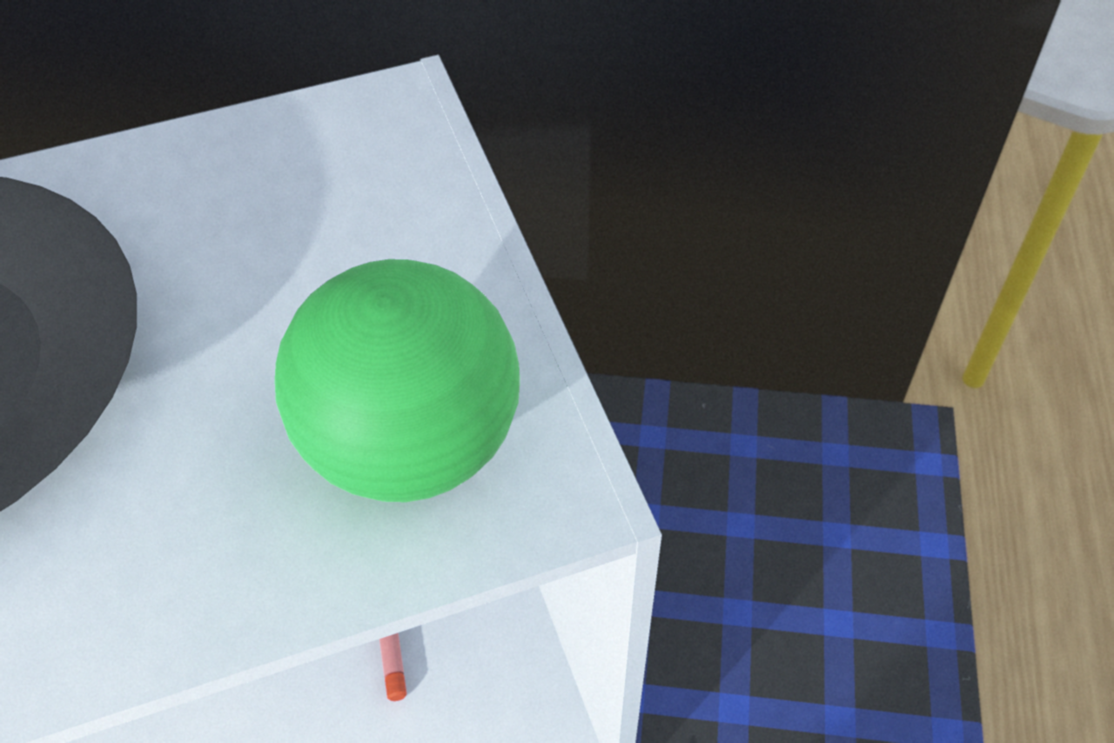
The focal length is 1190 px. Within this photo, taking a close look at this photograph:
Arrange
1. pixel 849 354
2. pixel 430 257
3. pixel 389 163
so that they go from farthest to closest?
pixel 849 354, pixel 389 163, pixel 430 257

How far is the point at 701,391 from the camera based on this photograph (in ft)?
2.092

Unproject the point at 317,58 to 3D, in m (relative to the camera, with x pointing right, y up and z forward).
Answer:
(-0.127, 0.166, 0.629)

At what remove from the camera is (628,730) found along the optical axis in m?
0.459

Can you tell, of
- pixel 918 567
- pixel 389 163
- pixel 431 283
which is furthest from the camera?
pixel 918 567

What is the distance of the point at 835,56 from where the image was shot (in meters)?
0.587

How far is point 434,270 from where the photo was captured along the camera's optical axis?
0.316m

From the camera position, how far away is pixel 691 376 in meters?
0.813

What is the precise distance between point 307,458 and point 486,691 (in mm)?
252

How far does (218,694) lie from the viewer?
533mm

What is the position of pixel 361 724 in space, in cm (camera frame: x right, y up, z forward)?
(-8.6, -15.6, 52.4)

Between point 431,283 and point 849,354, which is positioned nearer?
point 431,283

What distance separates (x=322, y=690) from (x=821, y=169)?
37.3cm

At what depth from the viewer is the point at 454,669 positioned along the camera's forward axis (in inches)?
21.22

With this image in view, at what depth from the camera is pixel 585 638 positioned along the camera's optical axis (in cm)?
47.3

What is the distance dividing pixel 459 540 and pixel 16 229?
187 mm

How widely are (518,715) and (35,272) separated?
0.277 metres

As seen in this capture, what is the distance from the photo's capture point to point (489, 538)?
0.335m

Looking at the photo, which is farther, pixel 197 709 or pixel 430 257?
pixel 197 709

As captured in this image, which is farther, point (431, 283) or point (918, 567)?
point (918, 567)

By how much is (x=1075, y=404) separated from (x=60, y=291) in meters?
1.398

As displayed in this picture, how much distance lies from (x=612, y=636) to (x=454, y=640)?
15.2 cm

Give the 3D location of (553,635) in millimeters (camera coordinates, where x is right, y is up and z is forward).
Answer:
(-2, -122, 548)
